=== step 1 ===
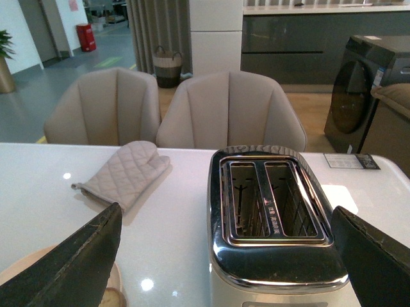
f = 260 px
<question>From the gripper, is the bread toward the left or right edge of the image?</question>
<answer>left</answer>
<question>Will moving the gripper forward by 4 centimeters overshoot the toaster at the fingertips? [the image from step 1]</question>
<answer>No.</answer>
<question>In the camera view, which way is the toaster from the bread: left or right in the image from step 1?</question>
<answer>right</answer>
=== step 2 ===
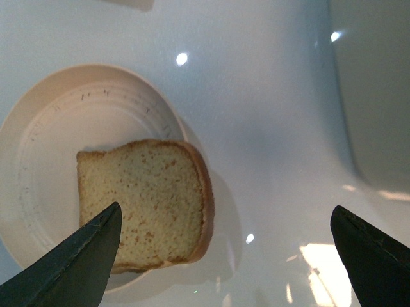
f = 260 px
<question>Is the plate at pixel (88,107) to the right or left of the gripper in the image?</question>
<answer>left</answer>
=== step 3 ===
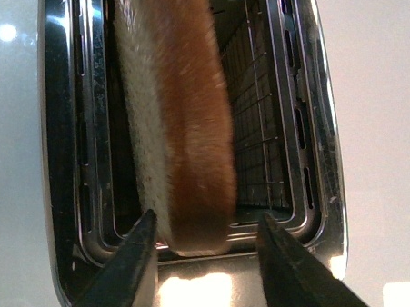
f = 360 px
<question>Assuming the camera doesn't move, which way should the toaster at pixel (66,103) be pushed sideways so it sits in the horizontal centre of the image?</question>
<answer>right</answer>
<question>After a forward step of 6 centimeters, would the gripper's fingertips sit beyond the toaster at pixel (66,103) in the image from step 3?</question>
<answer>No.</answer>
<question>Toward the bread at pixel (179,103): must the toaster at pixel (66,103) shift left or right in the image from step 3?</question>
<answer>right</answer>
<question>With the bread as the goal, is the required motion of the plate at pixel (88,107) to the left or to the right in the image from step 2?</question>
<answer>right</answer>
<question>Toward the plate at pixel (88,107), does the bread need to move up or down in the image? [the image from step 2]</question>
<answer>up</answer>
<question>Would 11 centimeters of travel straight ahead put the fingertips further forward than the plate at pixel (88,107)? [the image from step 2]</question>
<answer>No.</answer>
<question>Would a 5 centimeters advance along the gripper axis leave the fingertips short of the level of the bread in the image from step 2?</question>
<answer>Yes.</answer>
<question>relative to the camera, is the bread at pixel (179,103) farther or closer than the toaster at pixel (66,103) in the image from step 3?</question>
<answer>closer</answer>
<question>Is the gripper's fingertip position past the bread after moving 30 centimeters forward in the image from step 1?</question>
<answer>Yes.</answer>
